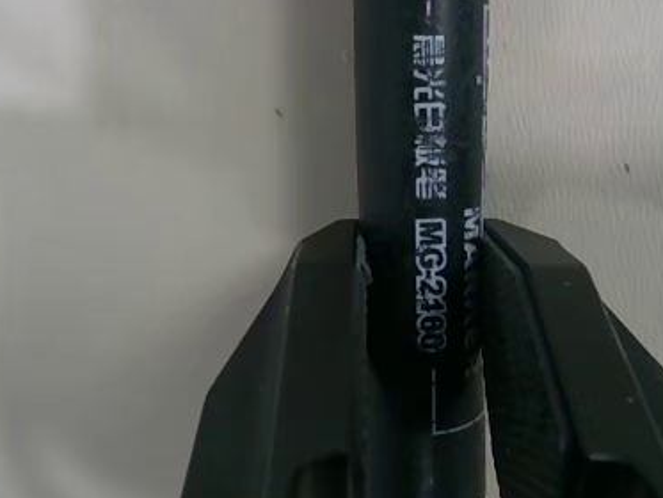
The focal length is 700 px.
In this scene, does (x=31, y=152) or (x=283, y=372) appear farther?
(x=31, y=152)

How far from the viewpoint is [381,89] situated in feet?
0.278

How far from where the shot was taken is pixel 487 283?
0.090 metres

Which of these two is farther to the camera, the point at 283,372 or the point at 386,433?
the point at 386,433

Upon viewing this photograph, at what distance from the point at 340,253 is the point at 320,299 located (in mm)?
11

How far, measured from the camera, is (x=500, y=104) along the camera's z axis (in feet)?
0.319

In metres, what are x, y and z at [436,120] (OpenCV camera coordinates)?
(0.013, -0.016, 0.084)

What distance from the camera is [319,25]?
0.326 feet

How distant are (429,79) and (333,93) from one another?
0.022 metres

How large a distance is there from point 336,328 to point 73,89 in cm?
6.7

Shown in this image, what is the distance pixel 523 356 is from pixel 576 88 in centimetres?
4.2

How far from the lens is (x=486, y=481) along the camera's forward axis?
0.109m

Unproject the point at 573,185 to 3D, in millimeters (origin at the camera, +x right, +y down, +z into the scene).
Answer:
(34, -9, 97)

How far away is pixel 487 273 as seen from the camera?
0.089 metres

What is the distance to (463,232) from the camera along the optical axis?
88 millimetres

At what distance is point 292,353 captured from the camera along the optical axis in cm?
6.9

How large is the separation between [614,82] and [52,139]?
8.6 cm

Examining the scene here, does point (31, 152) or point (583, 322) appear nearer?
point (583, 322)

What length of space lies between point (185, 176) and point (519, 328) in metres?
0.058

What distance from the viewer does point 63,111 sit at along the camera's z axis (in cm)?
11.3

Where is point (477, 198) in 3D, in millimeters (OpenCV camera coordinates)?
(19, -7, 90)
